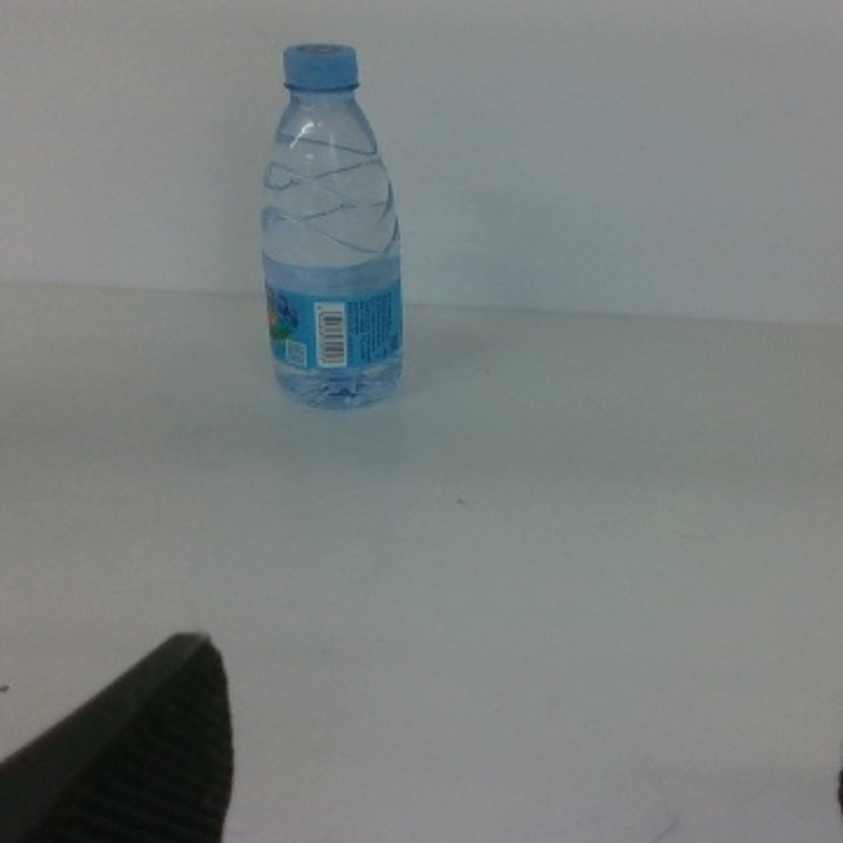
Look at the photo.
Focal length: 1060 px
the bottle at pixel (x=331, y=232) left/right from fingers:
3.2 inches left
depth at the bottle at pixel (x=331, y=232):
19.0 inches
